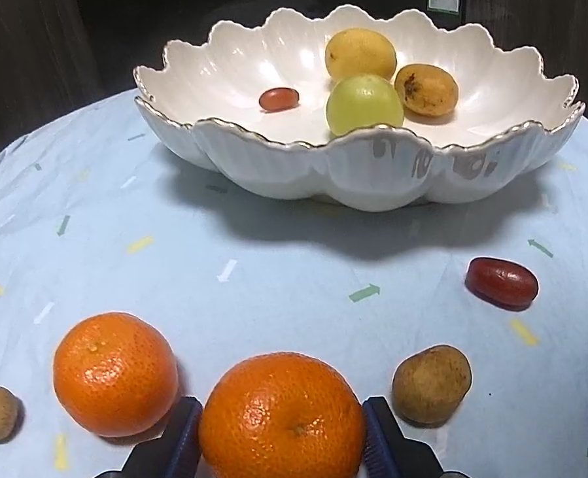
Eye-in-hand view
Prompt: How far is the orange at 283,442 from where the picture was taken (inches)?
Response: 3 in

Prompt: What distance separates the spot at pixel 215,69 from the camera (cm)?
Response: 29 cm

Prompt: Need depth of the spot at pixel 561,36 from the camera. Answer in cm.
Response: 43 cm

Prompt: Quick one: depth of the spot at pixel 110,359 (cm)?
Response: 11 cm

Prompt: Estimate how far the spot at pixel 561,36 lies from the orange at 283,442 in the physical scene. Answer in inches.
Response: 24 in

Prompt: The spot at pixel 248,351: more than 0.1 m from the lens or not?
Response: yes

